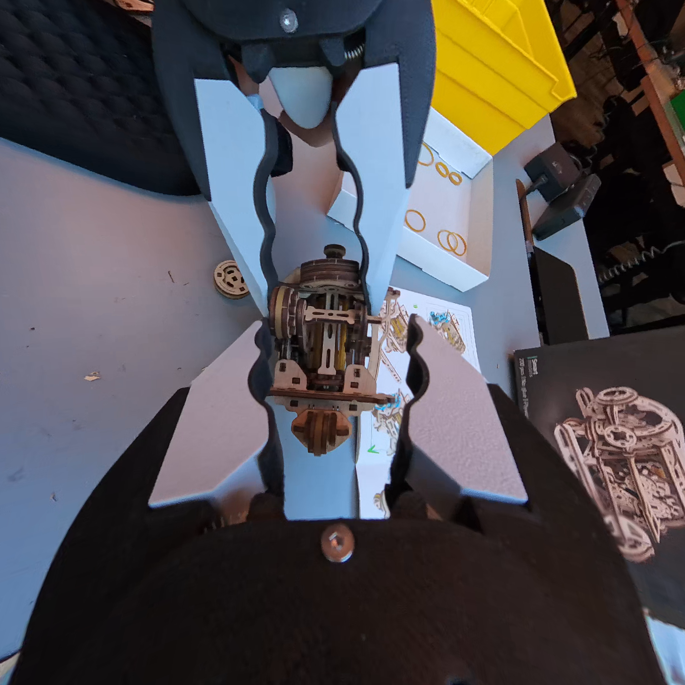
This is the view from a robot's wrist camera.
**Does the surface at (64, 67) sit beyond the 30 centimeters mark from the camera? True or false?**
False.

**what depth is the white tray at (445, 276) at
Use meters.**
It's about 0.294 meters away.

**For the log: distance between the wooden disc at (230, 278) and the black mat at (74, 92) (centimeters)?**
My estimate is 13.9 centimeters.

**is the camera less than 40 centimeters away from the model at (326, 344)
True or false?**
True.

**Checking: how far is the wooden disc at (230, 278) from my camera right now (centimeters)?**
It's about 20.0 centimeters away.

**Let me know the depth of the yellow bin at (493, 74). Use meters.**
About 0.314 meters.

